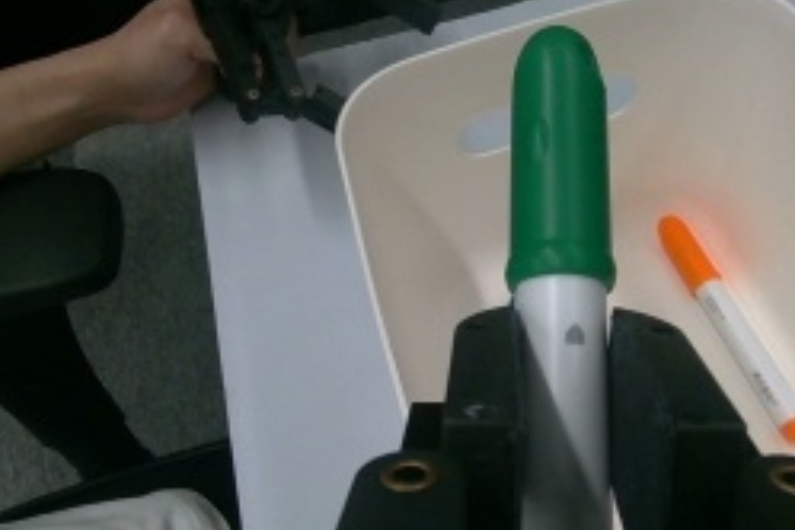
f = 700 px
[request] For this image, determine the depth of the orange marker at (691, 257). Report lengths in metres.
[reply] Approximately 0.359 metres.
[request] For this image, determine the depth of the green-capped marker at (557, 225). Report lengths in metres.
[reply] Approximately 0.110 metres.
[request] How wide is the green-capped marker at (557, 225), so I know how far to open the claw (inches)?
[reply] Approximately 0.6 inches.
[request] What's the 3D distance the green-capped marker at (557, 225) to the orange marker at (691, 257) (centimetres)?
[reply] Approximately 26.6 centimetres.
